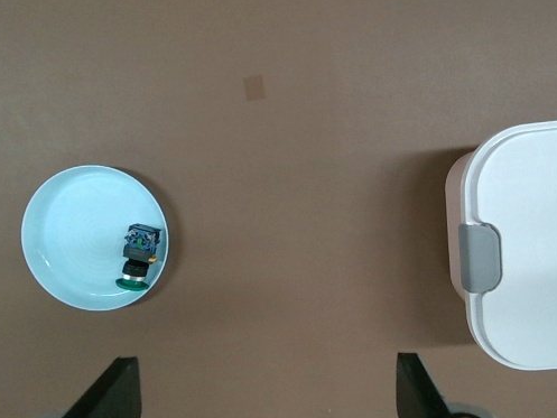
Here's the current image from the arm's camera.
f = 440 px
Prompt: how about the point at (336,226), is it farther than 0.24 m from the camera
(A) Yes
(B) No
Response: (A) Yes

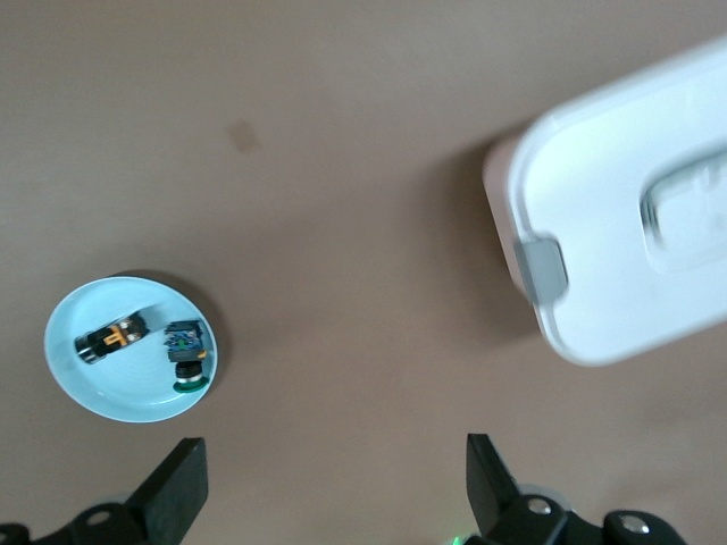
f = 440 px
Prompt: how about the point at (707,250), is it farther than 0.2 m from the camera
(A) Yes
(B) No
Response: (A) Yes

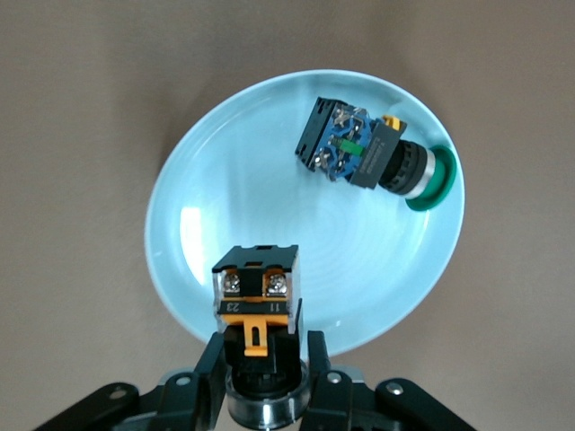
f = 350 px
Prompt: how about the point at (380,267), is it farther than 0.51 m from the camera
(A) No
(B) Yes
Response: (A) No

